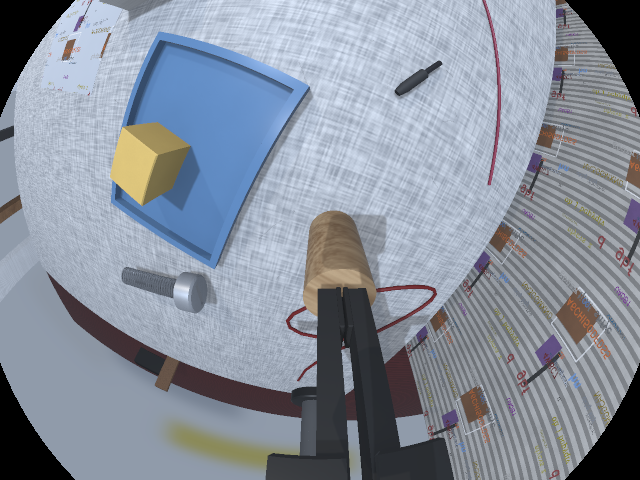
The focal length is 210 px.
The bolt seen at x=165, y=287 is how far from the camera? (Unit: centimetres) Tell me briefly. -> About 16.3 cm from the camera.
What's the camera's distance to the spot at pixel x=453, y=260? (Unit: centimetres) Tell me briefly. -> It's roughly 17.7 cm from the lens.
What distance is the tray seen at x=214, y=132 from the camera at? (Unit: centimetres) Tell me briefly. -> Estimated at 12.1 cm.
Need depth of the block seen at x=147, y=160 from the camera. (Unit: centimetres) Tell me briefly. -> Looks like 9.1 cm.
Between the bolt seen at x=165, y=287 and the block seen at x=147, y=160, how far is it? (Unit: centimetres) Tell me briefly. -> approx 12.6 cm
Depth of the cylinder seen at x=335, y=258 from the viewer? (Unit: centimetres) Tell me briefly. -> 10.1 cm, roughly.
